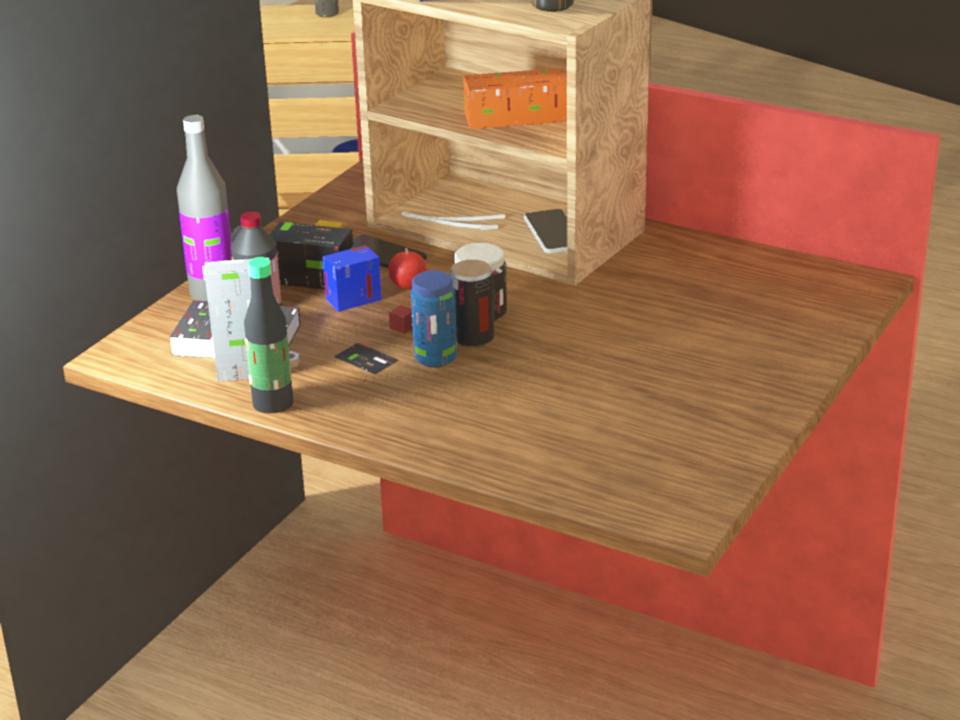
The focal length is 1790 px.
1. Is the jar at (434, 319)'s width under 0.1 meters? True or false?
True
2. Compute the depth of the bottle at (202, 210) in camera coordinates. Round it.
Maybe 2.8 meters.
